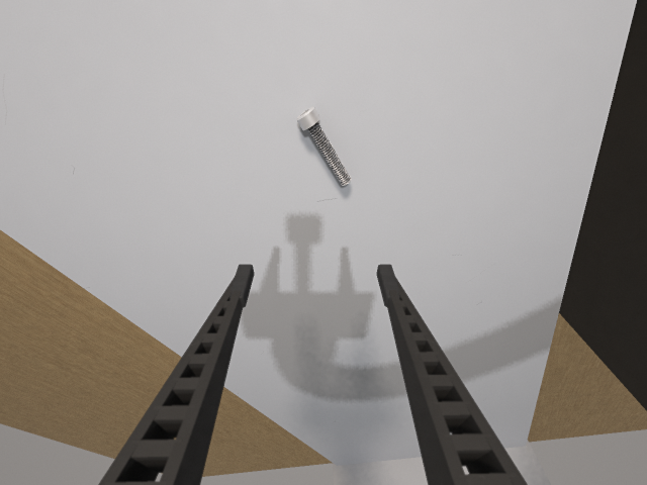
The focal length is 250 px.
Q1. How far does the hand have to reach forward to get level with the bolt? Give it in centimetres.
A1. Approx. 10.8 cm.

Q2. Am I, at my fingertips, closer than 10 cm to pixel [163, 223]? (Y/N)
A2. N

Q3. Should the end effector go left or right so it's aligned with pixel [170, 68]?
A3. Confirmed: left.

Q4. lateral delta fingertips to the bolt
Give it in centimetres.
A4. About 0.6 cm to the right.

Q5. how far forward along the approach axis is pixel [148, 255] relative to the finger tips
Give it in centimetres.
A5. Looks like 12.1 cm.

